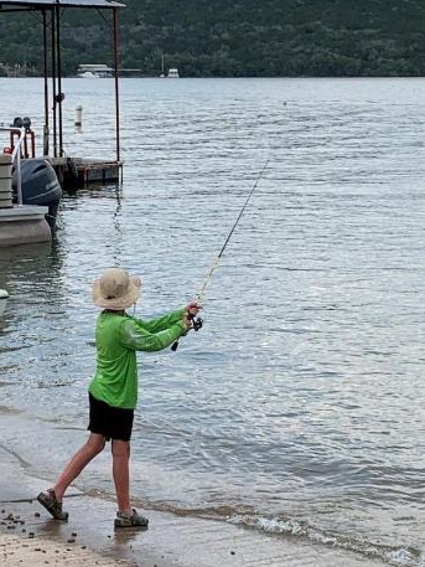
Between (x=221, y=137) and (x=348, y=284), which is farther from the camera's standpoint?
(x=221, y=137)

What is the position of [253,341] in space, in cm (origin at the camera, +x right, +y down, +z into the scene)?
(54, 77, 1810)

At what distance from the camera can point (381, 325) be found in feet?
63.7

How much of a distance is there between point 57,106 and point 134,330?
27658 millimetres

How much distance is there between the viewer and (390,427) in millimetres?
12899

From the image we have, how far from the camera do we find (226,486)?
35.1ft

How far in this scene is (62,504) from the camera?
930 centimetres

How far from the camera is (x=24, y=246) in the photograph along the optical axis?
25.8m

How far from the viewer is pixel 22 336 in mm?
17818

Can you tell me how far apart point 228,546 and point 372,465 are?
3056 millimetres

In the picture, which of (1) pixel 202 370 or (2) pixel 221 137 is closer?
(1) pixel 202 370

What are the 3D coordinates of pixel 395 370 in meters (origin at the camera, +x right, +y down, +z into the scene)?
(2.14, 1.01, 16.10)

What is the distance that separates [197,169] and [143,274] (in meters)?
28.0

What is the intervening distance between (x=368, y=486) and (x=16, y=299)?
11.2m

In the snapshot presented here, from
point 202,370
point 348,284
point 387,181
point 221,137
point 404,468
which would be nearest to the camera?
point 404,468

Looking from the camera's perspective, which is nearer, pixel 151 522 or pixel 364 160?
pixel 151 522

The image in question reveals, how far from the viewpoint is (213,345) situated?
1788cm

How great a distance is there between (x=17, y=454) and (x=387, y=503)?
125 inches

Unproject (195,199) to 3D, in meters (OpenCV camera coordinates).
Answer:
(-0.51, -2.47, 40.51)

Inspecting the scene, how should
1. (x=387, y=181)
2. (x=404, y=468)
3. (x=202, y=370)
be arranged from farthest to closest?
1. (x=387, y=181)
2. (x=202, y=370)
3. (x=404, y=468)

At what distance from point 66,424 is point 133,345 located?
4654 millimetres

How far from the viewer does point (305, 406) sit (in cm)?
1392

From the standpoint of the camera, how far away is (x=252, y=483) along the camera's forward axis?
10856 millimetres
